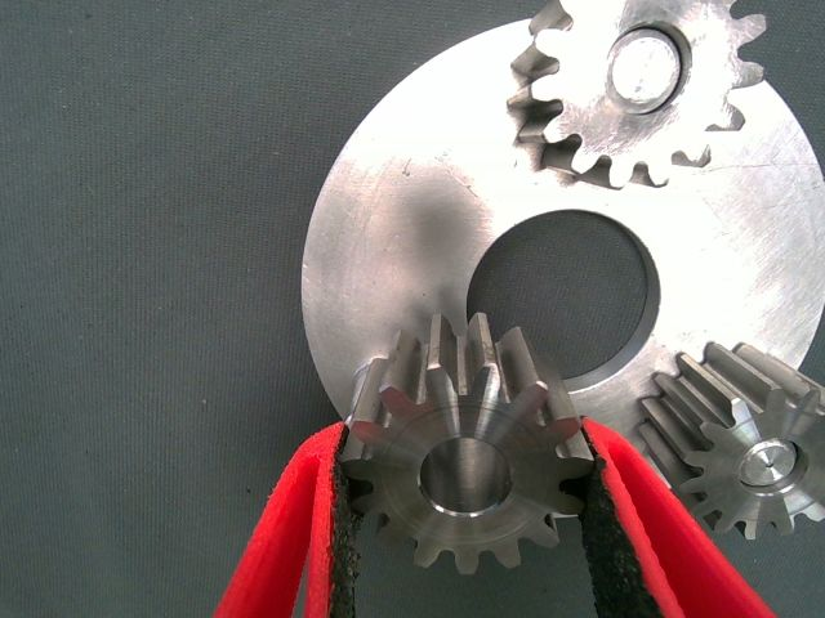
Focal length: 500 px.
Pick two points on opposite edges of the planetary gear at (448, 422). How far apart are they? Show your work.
Physical span ≈ 4.9 cm
Opposite edges: (407, 333), (514, 566)
Span in pixels = √((514 − 407)² + (566 − 333)²) = 256 px
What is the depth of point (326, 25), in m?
0.111
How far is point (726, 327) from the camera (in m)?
0.125
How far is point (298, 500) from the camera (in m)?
0.077
